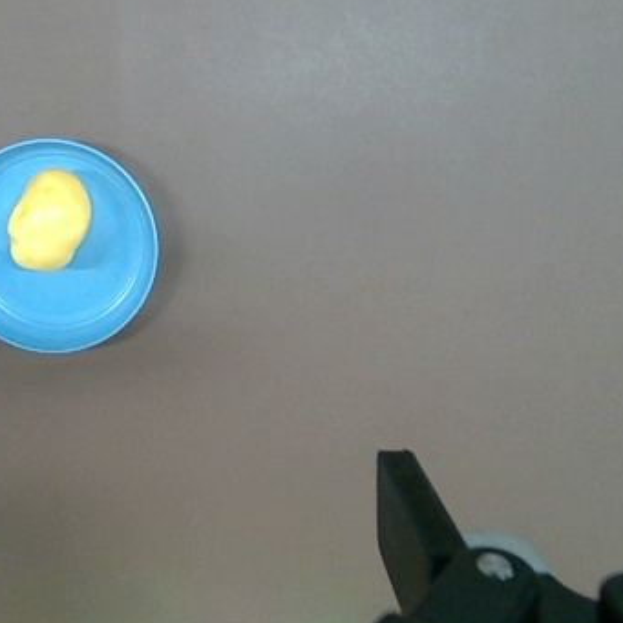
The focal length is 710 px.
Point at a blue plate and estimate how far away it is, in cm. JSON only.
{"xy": [68, 309], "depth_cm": 66.7}
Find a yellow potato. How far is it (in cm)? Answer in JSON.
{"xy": [52, 214], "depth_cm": 60.5}
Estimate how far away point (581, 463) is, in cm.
68.9
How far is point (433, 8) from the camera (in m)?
0.643
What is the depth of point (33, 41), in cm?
65.2
